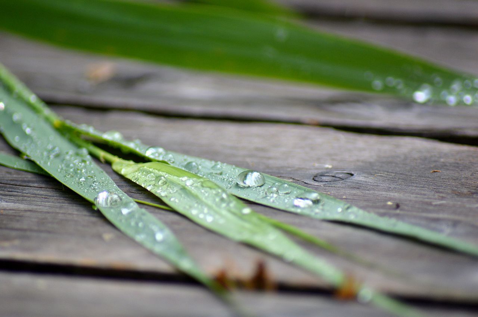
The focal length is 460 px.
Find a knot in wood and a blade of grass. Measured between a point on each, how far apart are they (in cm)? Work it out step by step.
Knot in wood: at (331, 176), depth ≈ 12.0 cm
Blade of grass: at (233, 219), depth ≈ 9.4 cm
Gap across the image ≈ 2.7 cm
Depth gap = 12.0 - 9.4 = 2.6 cm
Distance = √(gap across the image² + depth gap²) = √(2.7² + 2.6²) = 3.7 cm
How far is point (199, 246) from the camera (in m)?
0.10
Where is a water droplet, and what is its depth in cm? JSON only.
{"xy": [250, 179], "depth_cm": 11.0}
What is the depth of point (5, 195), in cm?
11.4
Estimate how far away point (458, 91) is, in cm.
15.4
